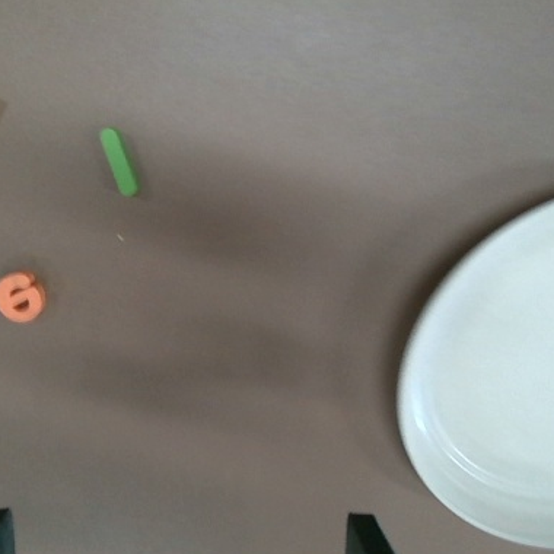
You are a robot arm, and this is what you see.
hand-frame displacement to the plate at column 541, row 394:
7.1in to the right / 0.2in up / 5.2in forward
